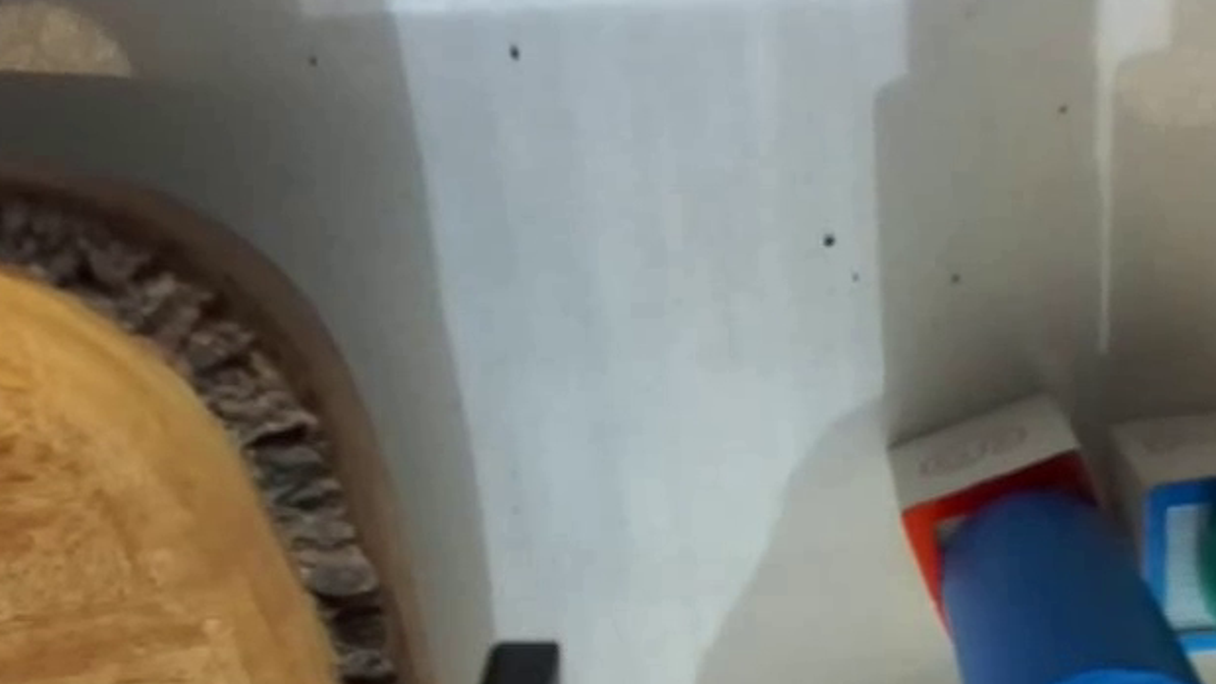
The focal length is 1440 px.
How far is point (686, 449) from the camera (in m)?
0.255
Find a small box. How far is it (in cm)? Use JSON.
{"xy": [1006, 453], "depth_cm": 22.8}
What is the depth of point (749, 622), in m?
0.268
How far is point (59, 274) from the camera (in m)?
0.189
